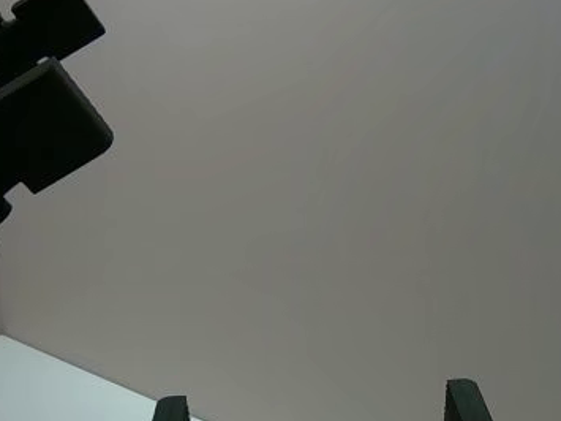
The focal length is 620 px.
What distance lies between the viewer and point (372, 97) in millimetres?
510

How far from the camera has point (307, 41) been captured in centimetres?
54.3

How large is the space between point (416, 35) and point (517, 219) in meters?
0.160

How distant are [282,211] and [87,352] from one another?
0.392m

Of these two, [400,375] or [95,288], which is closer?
[400,375]

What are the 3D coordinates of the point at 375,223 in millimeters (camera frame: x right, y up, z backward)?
(80, -12, -523)

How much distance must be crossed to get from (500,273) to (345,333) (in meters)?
0.158

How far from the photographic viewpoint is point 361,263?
1.761 feet

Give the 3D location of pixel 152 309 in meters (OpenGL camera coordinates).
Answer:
(-0.147, -0.115, -0.723)

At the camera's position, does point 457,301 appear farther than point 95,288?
No

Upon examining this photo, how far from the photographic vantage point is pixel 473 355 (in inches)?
18.85

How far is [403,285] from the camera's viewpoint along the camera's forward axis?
0.512 meters

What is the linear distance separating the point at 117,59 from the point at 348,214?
335mm

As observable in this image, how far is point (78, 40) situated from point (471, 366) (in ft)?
1.314

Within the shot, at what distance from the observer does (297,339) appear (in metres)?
0.593

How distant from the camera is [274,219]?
59.2 cm

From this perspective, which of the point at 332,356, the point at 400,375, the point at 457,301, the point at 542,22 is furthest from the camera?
the point at 332,356

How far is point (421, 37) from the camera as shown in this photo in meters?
0.477

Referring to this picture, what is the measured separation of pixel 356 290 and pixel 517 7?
0.852ft

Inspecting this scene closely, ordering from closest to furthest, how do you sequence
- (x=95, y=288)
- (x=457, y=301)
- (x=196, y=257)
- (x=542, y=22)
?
1. (x=542, y=22)
2. (x=457, y=301)
3. (x=196, y=257)
4. (x=95, y=288)

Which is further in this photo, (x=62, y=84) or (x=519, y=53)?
(x=519, y=53)

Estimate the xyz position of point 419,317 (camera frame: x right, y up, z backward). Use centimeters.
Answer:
(11.5, -8.8, -50.6)

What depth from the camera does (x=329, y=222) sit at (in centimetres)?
55.3
